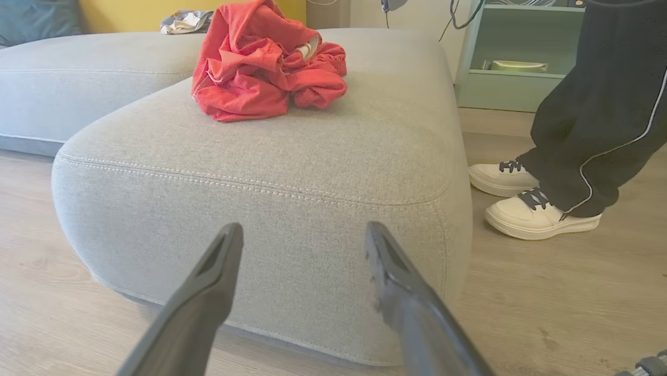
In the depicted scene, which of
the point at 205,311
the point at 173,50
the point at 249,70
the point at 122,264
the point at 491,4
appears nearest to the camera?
the point at 205,311

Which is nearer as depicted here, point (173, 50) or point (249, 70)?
point (249, 70)

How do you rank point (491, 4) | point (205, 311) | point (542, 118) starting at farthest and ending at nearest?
point (491, 4) > point (542, 118) > point (205, 311)

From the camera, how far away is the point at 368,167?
32.0 cm

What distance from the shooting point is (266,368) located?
1.607 ft

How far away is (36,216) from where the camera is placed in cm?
80.3

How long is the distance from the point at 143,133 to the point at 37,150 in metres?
0.976

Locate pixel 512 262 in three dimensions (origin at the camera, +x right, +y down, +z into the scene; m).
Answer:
(0.396, 0.165, 0.710)

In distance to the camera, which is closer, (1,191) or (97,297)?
(97,297)

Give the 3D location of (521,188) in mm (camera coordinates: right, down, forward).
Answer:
(513, 3, 887)

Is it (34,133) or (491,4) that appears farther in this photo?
(491,4)

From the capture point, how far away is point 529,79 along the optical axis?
146.0 centimetres

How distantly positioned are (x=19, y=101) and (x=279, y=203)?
1.130 m

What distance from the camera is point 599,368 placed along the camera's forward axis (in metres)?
0.509

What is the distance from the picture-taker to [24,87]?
86.1cm

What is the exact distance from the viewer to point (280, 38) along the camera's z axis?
14.90 inches

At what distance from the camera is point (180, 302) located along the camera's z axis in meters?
0.070

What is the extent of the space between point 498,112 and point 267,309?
148.3 centimetres

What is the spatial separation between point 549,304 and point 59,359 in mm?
898

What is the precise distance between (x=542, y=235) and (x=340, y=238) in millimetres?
672

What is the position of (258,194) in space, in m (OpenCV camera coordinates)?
(-0.077, 0.006, 0.316)

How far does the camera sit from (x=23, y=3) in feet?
3.902

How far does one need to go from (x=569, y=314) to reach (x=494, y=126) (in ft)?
3.086
